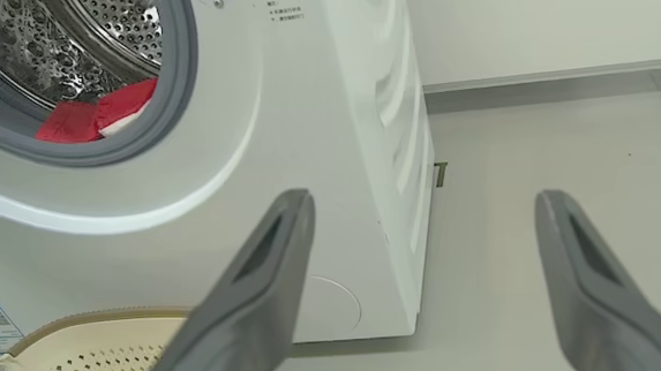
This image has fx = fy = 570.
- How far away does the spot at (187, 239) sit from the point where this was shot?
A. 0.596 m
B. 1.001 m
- A.
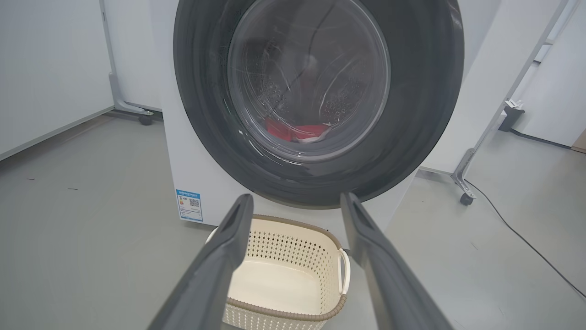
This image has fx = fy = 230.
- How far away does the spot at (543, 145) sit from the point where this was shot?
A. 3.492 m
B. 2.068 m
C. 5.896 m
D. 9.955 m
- B.
